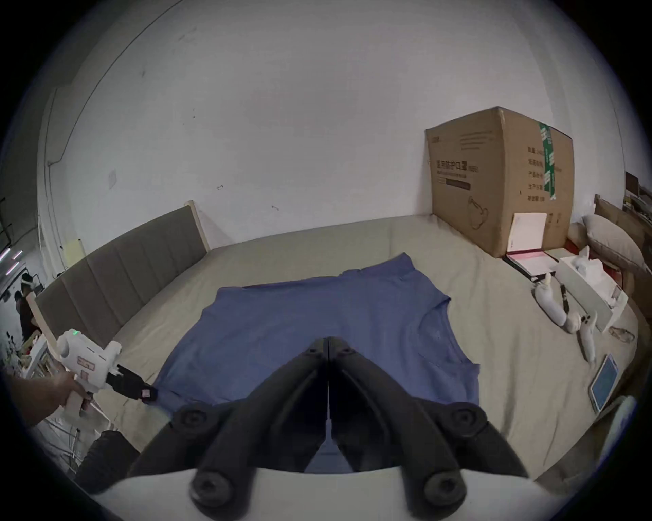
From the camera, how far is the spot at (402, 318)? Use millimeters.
around 373 mm

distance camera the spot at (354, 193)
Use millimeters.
around 1012 mm

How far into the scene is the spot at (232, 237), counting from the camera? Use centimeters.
around 119.4 cm

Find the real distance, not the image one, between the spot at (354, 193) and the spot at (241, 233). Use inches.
around 29.4 in

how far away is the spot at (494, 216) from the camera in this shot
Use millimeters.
around 469 mm

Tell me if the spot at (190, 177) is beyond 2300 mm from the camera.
no

